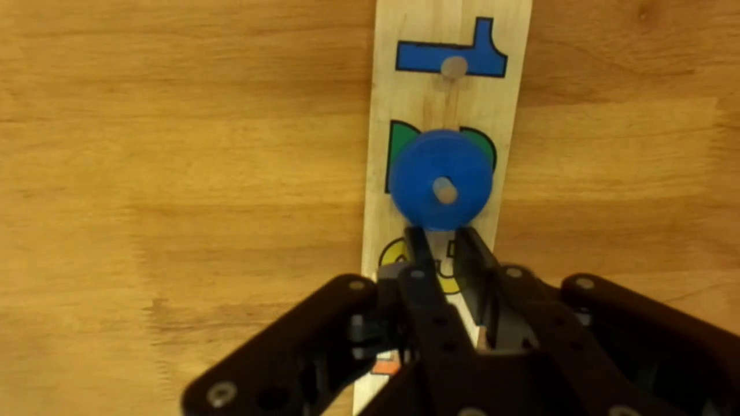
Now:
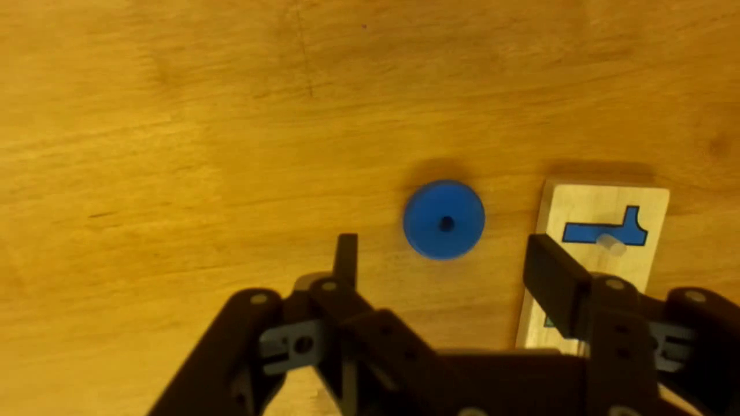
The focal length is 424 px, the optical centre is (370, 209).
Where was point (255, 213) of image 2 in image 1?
[59, 50]
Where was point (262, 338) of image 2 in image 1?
on the gripper
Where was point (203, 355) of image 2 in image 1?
on the gripper
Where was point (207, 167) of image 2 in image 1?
out of view
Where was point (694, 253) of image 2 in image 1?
[611, 155]
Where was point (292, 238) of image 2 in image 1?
[110, 89]
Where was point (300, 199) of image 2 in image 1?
[118, 35]
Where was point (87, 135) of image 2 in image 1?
out of view
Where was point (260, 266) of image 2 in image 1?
[70, 125]
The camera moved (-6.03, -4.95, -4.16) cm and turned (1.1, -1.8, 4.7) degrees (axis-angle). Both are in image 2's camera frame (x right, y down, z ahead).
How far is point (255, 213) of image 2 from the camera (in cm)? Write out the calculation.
In image 1: (59, 50)
Lens distortion: small
With the camera's turn undone = (59, 50) rotated by (-1.1, 1.8, -4.7) degrees = (70, 87)
Shift in x = 70 - 255 = -185 px
Pixels from centre = 70 - 370 = -300 px
Depth = (focal length · move right - pixels from centre · move ahead) / shift = (424 · (-6.03) - (-300) · (-4.16)) / (-185) = (-2556.72 - 1248) / (-185) = -3804.72 / (-185) = 20.6 cm
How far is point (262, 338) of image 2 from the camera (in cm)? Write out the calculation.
In image 1: it moves with the camera, so can't triangulate
Estimated depth ≈ 9.8 cm
